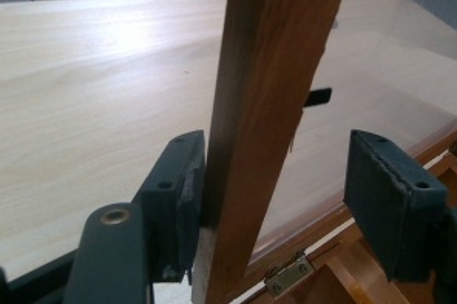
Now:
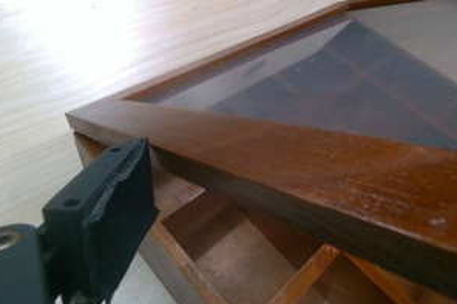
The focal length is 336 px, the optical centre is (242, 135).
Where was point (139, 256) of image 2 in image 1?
out of view
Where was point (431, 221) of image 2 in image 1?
on the gripper
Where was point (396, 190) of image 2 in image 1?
on the gripper
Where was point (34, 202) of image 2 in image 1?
out of view
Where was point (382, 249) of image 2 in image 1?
on the gripper
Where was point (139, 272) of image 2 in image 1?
out of view
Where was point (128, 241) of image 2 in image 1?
on the gripper
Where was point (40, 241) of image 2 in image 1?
on the gripper
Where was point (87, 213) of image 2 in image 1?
on the gripper
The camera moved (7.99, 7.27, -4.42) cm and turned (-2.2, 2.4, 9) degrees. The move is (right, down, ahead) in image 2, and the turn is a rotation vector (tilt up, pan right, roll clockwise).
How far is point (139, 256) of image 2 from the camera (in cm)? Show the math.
Match in image 1: out of view, so can't triangulate
Depth by eye: about 18.7 cm
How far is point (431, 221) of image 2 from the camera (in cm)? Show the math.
Match in image 1: it moves with the camera, so can't triangulate
Depth by eye: about 5.2 cm
